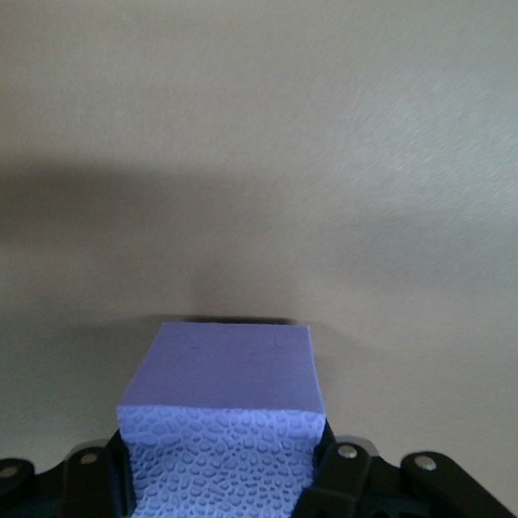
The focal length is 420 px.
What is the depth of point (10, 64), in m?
0.168
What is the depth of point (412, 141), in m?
0.169
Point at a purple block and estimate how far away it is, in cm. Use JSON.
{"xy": [221, 412], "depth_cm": 11.7}
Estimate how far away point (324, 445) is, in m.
0.121
